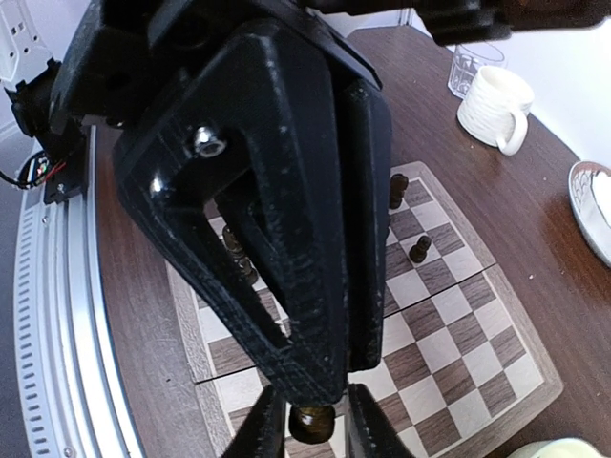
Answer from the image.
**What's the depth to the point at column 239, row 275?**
About 78 mm.

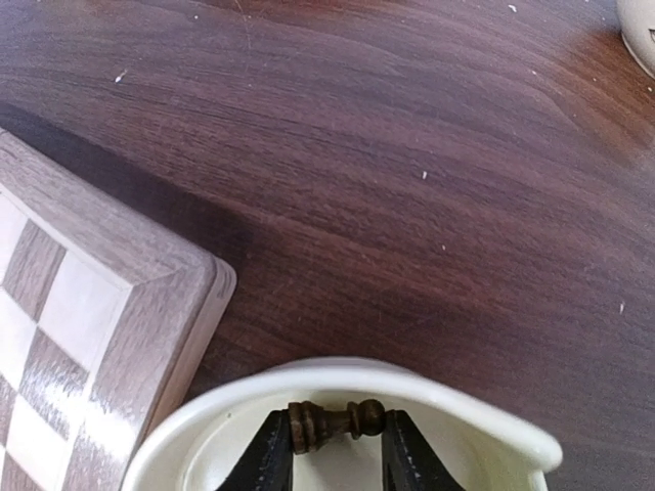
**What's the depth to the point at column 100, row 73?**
About 146 mm.

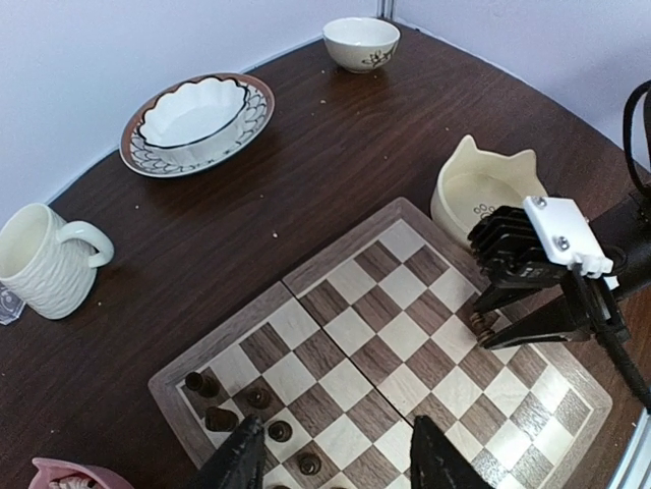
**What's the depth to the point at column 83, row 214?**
About 355 mm.

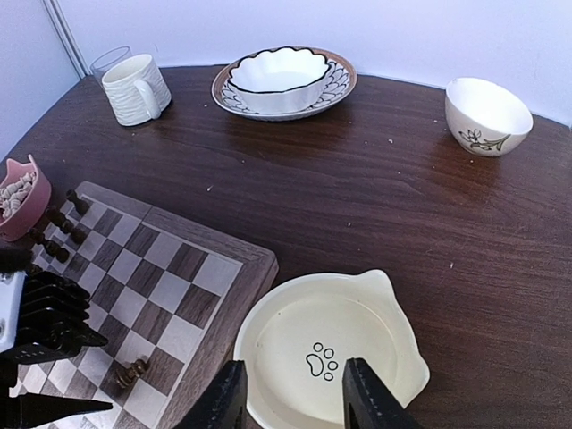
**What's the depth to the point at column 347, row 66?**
About 400 mm.

